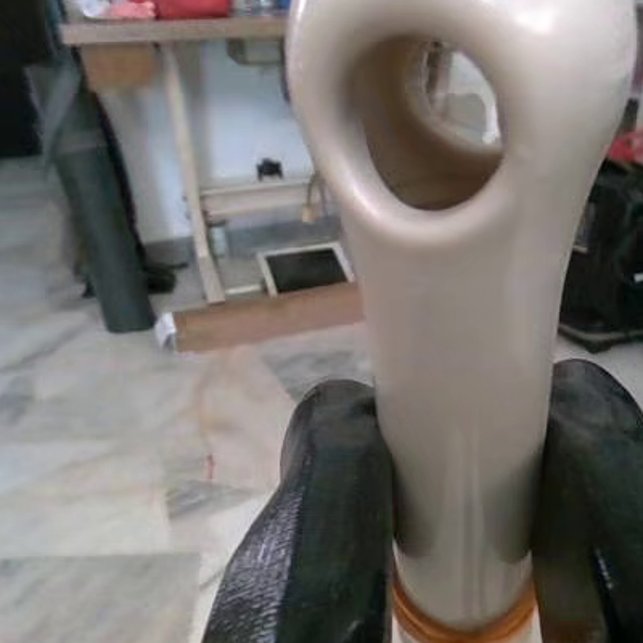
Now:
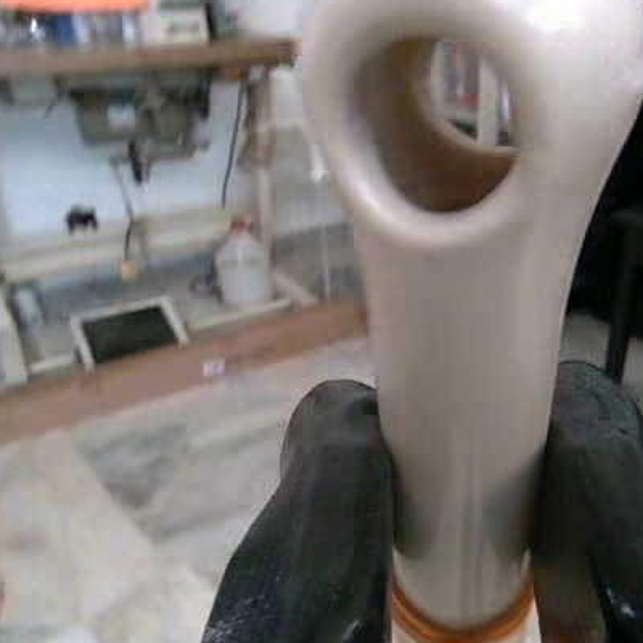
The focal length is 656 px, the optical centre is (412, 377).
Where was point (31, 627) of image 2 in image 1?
[236, 488]
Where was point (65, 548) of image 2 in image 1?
[258, 434]
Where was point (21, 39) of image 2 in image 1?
[255, 7]
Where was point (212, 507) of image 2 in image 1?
hidden
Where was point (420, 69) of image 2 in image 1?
on the gripper
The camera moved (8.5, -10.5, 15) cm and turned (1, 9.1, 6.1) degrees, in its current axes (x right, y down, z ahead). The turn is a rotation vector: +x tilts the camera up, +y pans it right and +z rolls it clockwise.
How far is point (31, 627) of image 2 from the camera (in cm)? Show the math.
Same point in image 1: (236, 488)
Lens distortion: small
Corrected for the turn = (236, 488) rotated by (-1, -9.1, -6.1) degrees = (132, 531)
Parallax in x = 132 - 31 = 101 px
Pixels from centre = 132 - 412 = -280 px
Depth = (focal length × move right - pixels from centre × move ahead) / parallax = (656 × 8.5 - (-280) × 15) / 101 = (5576 - (-4200)) / 101 = 9776 / 101 = 96.8 cm
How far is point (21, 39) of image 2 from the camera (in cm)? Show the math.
Same point in image 1: (255, 7)
Lens distortion: small
Corrected for the turn = (255, 7) rotated by (-1, -9.1, -6.1) degrees = (101, 26)
Parallax in x = 101 - 21 = 80 px
Pixels from centre = 101 - 412 = -311 px
Depth = (focal length × move right - pixels from centre × move ahead) / parallax = (656 × 8.5 - (-311) × 15) / 80 = (5576 - (-4665)) / 80 = 10241 / 80 = 128.0 cm
